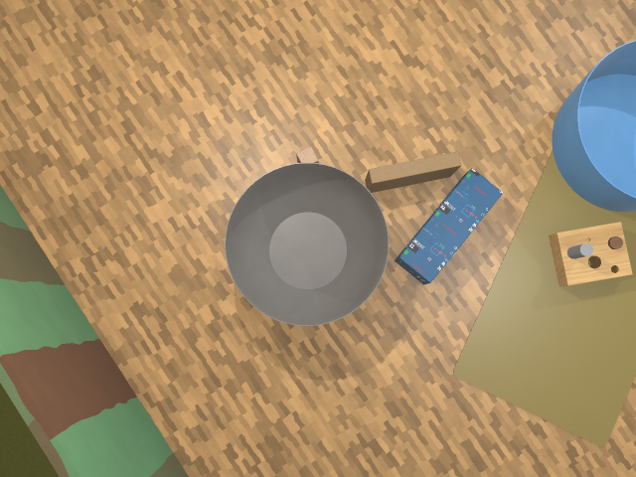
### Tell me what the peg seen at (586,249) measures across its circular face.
Approximately 20 mm.

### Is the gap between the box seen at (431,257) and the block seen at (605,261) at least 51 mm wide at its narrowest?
Yes.

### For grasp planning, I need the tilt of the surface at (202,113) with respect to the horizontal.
Approximately 0°.

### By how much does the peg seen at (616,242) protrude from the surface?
Approximately 8 mm.

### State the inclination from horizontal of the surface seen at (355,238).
Approximately 52°.

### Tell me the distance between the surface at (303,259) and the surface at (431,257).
Approximately 215 mm.

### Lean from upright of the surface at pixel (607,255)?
Approximately 90°.

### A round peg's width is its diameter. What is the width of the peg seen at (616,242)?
Approximately 21 mm.

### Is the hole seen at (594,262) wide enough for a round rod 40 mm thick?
No.

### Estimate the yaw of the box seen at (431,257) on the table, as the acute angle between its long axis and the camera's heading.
Approximately 40°.

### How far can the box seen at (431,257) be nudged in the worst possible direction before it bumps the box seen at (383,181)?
Approximately 16 mm.

